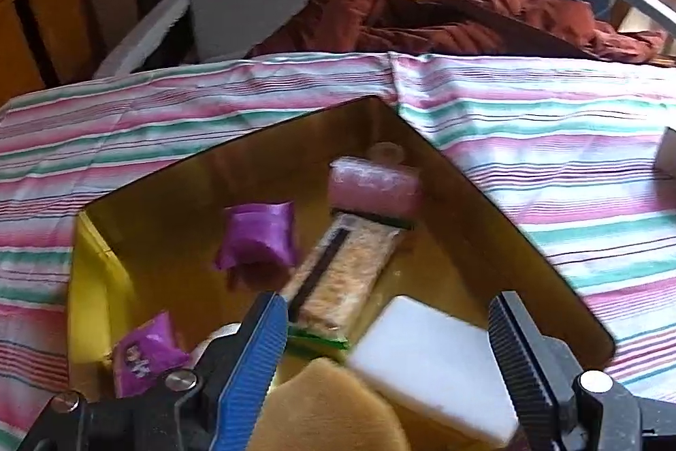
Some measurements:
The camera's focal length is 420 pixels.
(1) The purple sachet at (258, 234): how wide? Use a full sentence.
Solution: The span of the purple sachet at (258, 234) from edge to edge is 4.9 cm.
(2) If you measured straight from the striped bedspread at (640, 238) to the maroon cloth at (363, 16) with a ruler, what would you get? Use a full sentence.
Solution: A string stretched from the striped bedspread at (640, 238) to the maroon cloth at (363, 16) would measure 50.2 cm.
